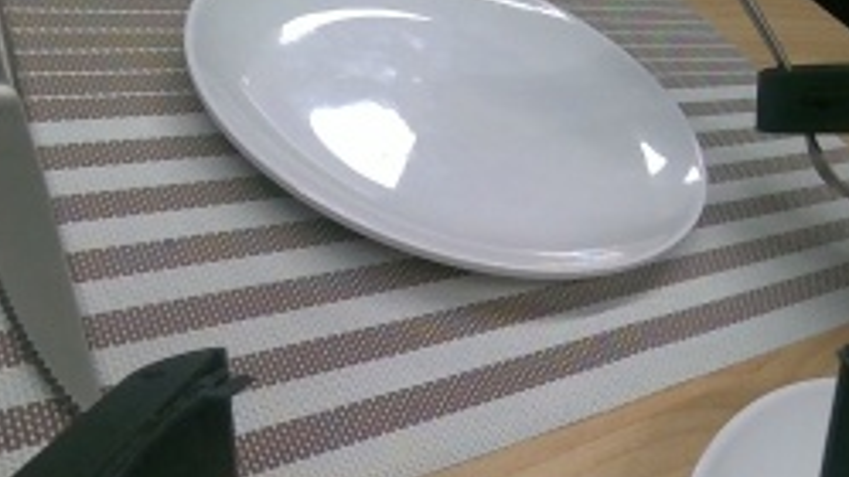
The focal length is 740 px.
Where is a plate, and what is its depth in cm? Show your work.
Position in the image: (421, 97)
Endpoints: (189, 10), (698, 213)
Apparent size = √((698 - 189)² + (213 - 10)²) = 548 px
Physical size ≈ 19.4 cm
Depth = focal length · physical size / apparent size = 740 · 19.4 / 548 = 26.2 cm
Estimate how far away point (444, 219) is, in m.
0.24
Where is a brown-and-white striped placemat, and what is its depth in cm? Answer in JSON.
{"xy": [421, 362], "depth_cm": 20.9}
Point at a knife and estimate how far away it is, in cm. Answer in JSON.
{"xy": [1, 175], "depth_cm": 20.1}
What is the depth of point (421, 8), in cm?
32.5
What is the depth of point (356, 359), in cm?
20.4
